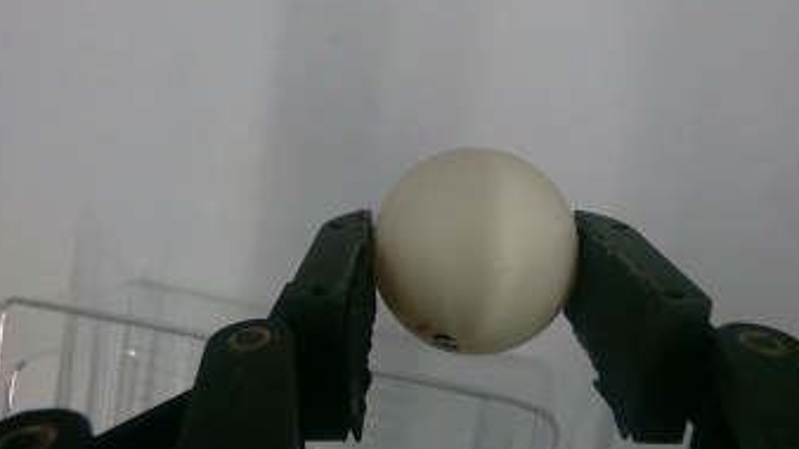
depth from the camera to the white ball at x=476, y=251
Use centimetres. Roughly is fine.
8 centimetres.
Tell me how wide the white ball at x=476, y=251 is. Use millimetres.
34 millimetres.
